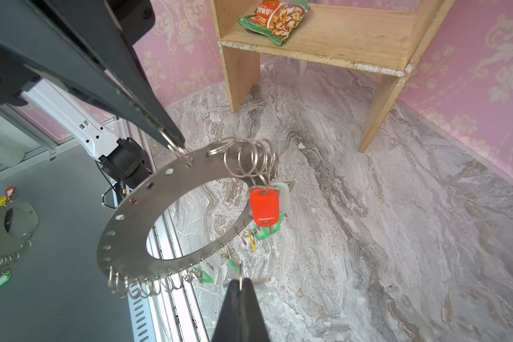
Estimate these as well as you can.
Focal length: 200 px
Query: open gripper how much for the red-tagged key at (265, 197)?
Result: 0.8 inches
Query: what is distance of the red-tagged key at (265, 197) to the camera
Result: 5.8 inches
